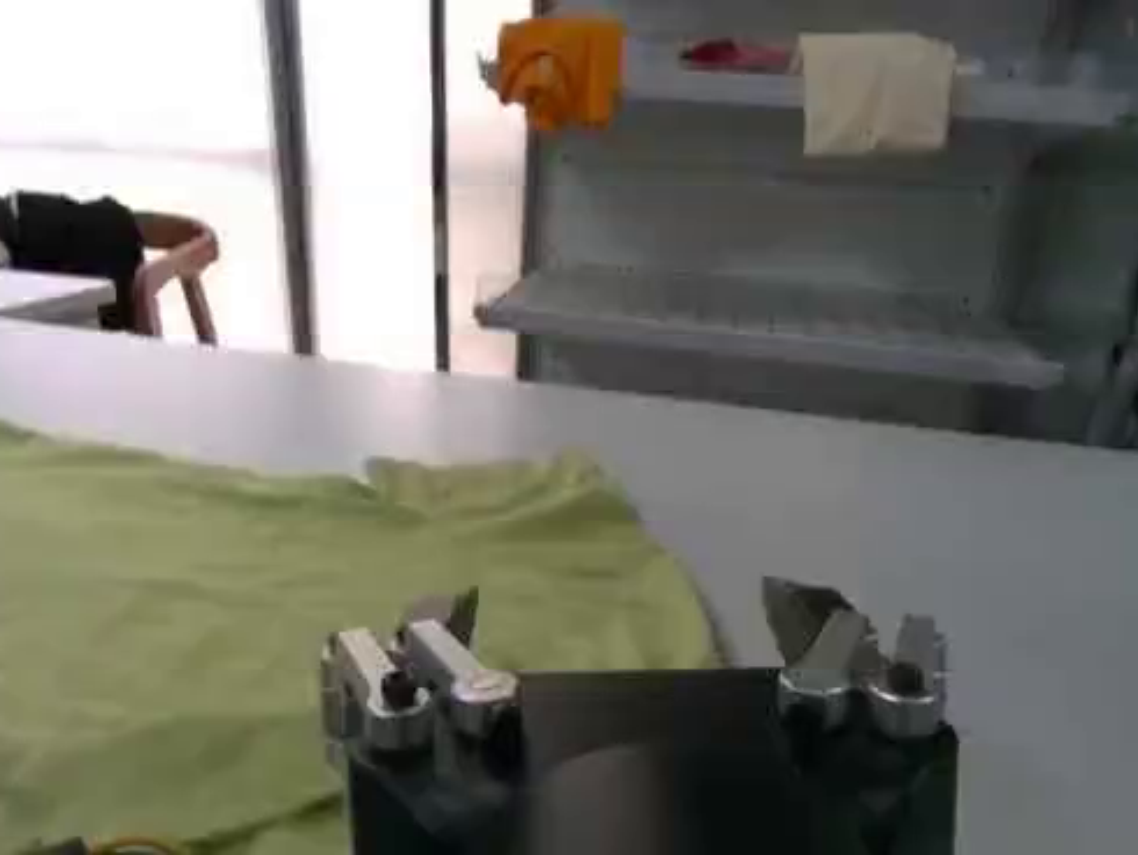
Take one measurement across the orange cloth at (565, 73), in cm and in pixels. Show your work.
True size: about 17.8 cm
Edge pixels: (500, 73), (621, 73)
Size in the image = 621 - 500 = 121 px
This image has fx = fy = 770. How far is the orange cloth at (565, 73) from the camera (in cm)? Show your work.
Depth = focal length * true size / size in the image = 770 * 17.8 / 121 = 113.3 cm
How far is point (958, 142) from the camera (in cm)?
136.9
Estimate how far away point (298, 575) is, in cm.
39.2
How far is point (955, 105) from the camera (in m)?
1.048
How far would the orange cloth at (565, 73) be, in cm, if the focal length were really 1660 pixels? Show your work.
Depth = focal length * true size / size in the image = 1660 * 17.8 / 121 = 244.2 cm
